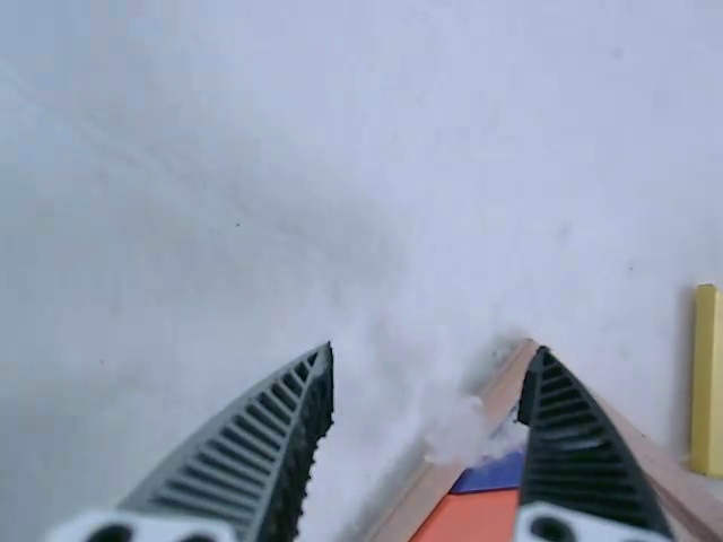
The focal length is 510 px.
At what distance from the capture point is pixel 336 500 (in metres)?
0.168

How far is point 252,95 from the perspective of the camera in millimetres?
180

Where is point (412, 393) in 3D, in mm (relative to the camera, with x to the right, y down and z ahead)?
(21, 43, 173)

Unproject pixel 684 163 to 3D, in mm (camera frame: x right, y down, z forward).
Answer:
(124, -38, 191)

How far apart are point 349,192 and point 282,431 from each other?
0.099 meters

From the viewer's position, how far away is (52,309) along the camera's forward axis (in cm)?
16.7

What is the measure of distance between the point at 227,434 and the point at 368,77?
0.446 feet

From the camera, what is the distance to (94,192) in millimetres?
172

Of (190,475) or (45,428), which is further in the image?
(45,428)

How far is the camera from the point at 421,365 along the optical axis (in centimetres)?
17.4

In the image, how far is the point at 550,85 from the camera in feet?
0.626

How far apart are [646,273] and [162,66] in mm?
185

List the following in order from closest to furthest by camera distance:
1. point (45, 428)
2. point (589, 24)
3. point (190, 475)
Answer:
point (190, 475) < point (45, 428) < point (589, 24)

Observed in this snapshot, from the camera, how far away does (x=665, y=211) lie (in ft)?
0.616

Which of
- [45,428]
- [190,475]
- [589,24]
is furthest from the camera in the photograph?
[589,24]

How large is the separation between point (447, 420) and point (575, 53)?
0.469ft

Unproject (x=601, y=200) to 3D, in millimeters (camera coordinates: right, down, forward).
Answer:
(91, -23, 186)

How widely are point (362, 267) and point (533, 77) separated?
0.314ft

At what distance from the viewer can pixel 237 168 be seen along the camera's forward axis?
17.6 centimetres

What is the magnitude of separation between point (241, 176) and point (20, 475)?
0.386 ft

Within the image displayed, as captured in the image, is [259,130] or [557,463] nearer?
[557,463]

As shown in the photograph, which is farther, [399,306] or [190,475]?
[399,306]

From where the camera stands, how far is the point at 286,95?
18.2cm
